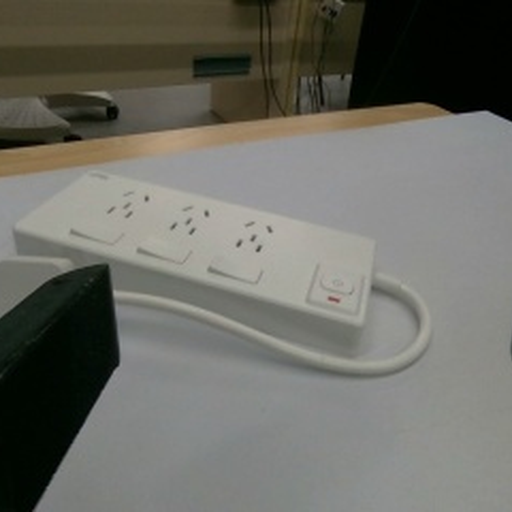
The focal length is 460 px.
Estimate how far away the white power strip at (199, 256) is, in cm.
27.7
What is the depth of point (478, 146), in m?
0.538
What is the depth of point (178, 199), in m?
0.319
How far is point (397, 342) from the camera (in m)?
0.267
